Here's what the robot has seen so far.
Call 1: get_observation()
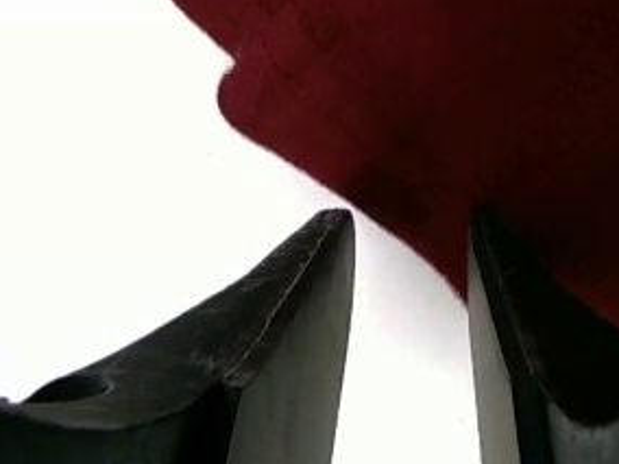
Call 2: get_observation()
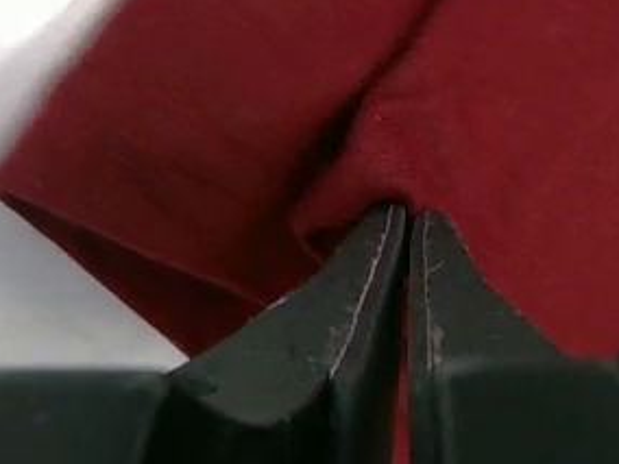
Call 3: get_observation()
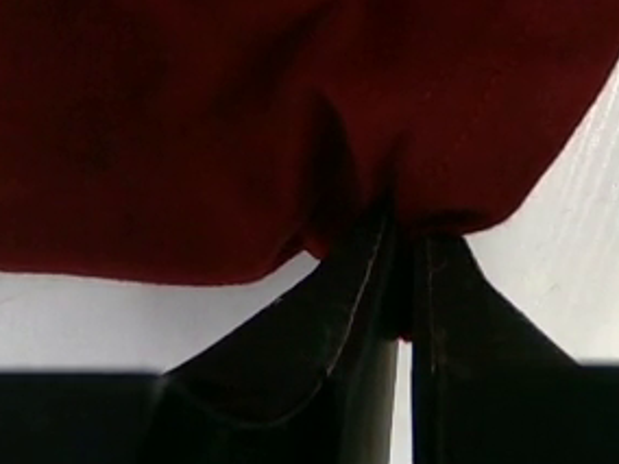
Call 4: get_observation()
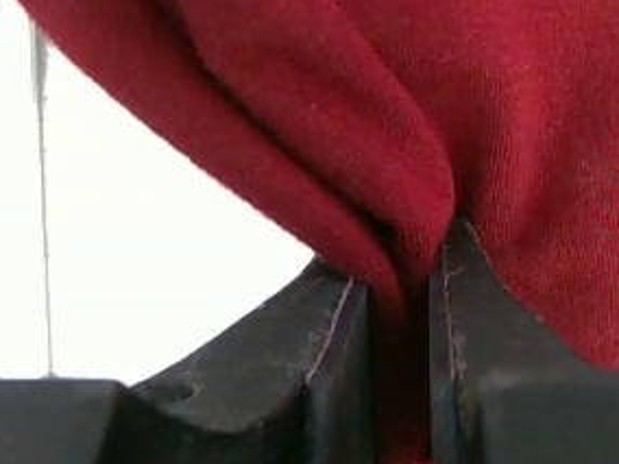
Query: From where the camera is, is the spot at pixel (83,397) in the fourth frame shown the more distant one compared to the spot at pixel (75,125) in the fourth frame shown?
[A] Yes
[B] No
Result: B
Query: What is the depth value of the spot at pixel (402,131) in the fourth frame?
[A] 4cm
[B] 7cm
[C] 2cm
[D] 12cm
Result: D
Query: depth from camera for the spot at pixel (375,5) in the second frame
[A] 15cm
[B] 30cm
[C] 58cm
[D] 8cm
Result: A
